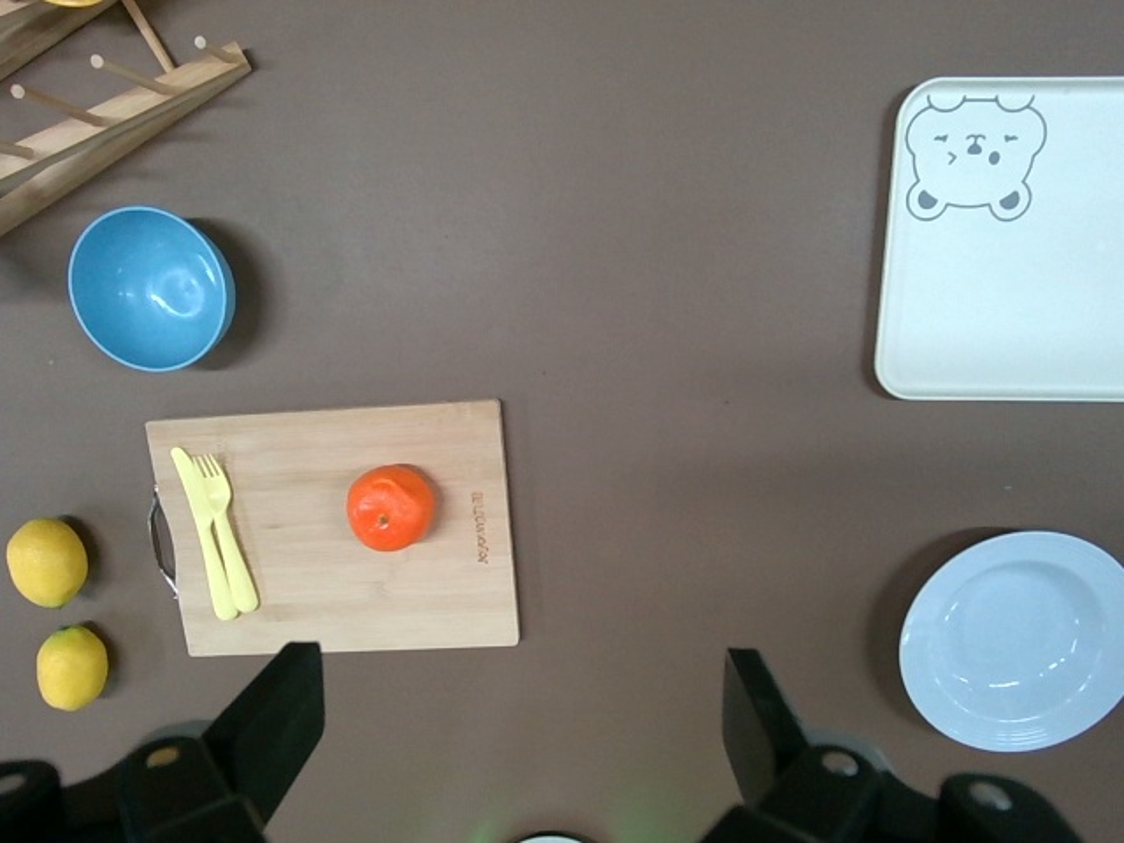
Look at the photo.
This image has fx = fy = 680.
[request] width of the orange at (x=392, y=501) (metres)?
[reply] Edge to edge, the orange at (x=392, y=501) spans 0.074 meters.
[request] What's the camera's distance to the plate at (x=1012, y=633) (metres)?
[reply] The camera sees the plate at (x=1012, y=633) at a depth of 0.649 meters.
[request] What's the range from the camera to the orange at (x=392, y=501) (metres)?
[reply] The orange at (x=392, y=501) appears at a camera distance of 0.575 meters.
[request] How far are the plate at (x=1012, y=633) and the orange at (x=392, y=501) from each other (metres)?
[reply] The plate at (x=1012, y=633) and the orange at (x=392, y=501) are 0.596 meters apart.
